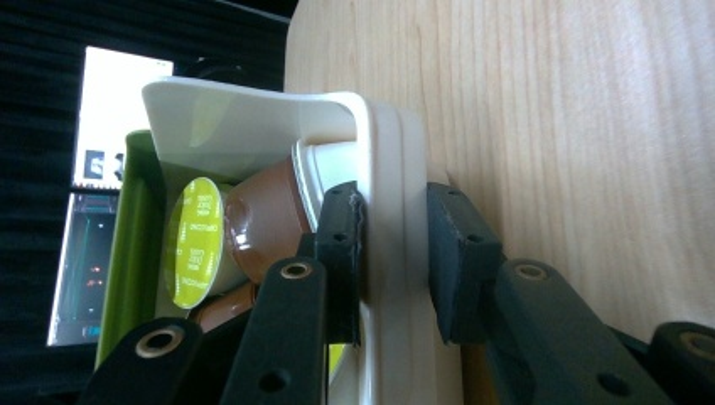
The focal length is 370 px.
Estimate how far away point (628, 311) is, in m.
0.090
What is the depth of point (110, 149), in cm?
144.8
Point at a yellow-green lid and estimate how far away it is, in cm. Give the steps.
Location: (194, 237)
Opposite edges: (187, 308), (200, 177)
Size in pixels = sqrt((200 - 187)^2 + (308 - 177)^2) = 132 px
Physical size ≈ 4.9 cm
Distance = focal length * physical size / size in pixels = 370 * 4.9 / 132 = 13.7 cm
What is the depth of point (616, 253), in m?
0.094
